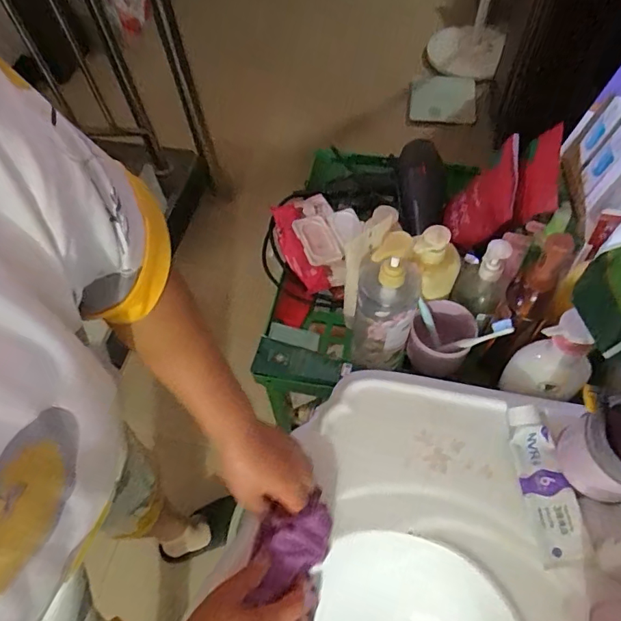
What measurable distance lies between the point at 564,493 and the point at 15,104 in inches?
23.60

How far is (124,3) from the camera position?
217.6cm

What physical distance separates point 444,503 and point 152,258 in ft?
1.34

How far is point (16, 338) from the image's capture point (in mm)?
270

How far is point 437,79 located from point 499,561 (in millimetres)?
2074

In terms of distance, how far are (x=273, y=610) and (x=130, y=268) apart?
13.19 inches

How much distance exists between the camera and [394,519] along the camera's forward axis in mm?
530

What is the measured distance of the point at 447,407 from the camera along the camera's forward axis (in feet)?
1.91

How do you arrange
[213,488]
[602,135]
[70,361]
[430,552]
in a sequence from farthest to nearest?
[213,488]
[602,135]
[430,552]
[70,361]

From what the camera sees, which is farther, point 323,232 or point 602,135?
point 323,232

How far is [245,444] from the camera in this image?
0.47m

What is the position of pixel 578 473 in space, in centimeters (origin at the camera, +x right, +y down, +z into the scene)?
(29.1, 17.7, 51.8)

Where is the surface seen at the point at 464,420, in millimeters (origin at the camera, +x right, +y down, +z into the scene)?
(184, 133, 574)

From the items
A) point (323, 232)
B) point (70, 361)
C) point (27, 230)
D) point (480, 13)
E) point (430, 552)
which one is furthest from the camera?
point (480, 13)

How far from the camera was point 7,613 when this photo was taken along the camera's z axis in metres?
0.29

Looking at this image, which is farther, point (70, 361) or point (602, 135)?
point (602, 135)

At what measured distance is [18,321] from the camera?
27.1 centimetres

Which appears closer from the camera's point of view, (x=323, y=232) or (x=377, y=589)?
(x=377, y=589)

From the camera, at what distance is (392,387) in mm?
601

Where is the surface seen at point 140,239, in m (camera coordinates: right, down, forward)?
(-0.135, -0.057, 0.381)

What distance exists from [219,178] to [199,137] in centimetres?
17.4

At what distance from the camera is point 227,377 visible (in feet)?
1.56

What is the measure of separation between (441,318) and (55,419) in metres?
0.52
